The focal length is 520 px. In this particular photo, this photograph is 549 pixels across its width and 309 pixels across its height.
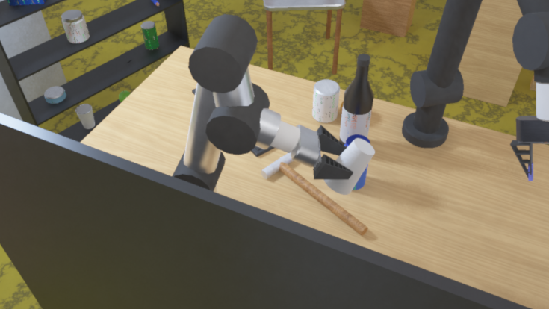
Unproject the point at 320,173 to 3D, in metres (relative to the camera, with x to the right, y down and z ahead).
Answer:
(0.086, 0.035, 0.976)

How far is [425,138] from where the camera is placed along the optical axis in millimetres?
1447

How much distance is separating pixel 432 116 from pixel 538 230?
0.381 m

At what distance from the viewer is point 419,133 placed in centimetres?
146.0

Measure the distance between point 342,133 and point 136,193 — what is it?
2.336 feet

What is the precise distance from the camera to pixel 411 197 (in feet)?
4.414

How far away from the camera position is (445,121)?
1.495 metres

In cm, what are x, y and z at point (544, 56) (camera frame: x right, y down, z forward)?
(44.2, -16.1, 86.5)

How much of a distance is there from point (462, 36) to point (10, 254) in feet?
4.135

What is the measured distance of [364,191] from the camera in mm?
1361

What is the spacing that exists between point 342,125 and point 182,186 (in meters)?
0.704

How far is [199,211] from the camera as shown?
31.47 inches

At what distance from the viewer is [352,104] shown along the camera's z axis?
132.6cm

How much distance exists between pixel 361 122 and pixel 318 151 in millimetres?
408

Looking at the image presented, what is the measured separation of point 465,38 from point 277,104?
1.936ft

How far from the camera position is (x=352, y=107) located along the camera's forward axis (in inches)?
52.51

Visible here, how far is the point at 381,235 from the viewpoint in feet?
4.144

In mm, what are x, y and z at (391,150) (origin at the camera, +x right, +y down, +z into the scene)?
(327, -11, 1465)
